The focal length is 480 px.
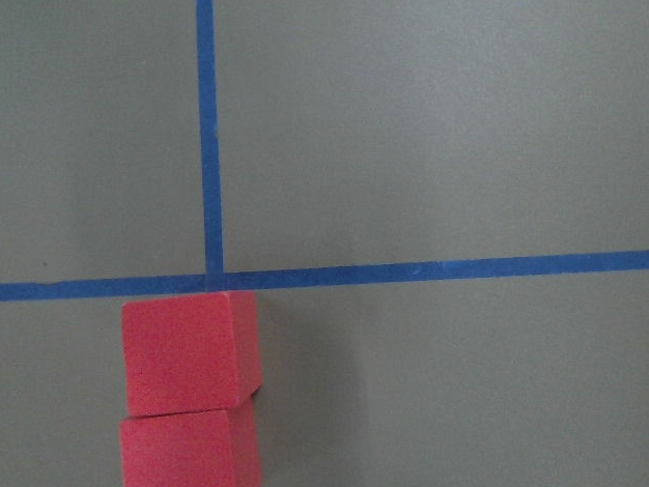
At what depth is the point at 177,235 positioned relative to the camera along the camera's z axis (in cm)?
26.7

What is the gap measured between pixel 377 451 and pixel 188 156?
19.0 centimetres

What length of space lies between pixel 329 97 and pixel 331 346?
0.14m

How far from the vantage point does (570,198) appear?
0.831 ft

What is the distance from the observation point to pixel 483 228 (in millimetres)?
255

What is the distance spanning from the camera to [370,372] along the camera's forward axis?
254 mm

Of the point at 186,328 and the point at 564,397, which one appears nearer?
the point at 186,328

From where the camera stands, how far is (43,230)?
0.898ft

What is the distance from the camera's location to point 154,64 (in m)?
0.28

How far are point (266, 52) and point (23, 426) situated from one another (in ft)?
0.82

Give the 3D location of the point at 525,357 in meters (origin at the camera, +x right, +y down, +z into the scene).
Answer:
(0.104, 0.060, 0.248)

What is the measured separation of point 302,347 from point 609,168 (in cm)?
19.0

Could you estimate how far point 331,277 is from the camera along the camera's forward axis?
0.851 ft

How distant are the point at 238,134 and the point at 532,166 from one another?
16.2 cm

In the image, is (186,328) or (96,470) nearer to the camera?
(186,328)

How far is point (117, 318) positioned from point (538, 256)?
23.1 cm

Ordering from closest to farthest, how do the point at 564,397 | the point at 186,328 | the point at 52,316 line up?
the point at 186,328 → the point at 564,397 → the point at 52,316

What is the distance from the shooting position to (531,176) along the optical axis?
0.839 feet

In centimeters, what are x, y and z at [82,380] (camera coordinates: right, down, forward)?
(-13.3, 7.6, 26.5)

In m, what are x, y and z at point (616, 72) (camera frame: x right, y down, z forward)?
(0.158, -0.093, 0.257)

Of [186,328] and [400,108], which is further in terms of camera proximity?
[400,108]

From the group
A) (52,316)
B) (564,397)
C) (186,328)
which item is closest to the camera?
(186,328)

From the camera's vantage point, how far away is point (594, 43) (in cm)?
25.9
